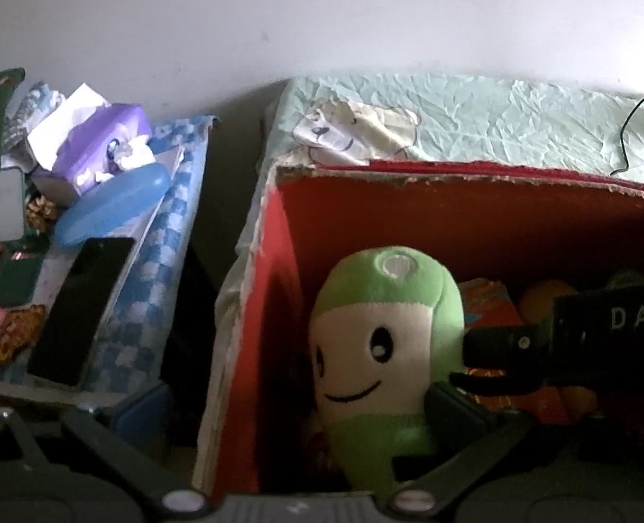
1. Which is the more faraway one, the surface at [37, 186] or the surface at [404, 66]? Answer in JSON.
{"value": "surface at [404, 66]"}
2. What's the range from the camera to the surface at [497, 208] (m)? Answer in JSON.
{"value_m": 0.199}
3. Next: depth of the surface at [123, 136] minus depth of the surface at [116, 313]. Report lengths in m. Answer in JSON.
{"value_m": 0.117}
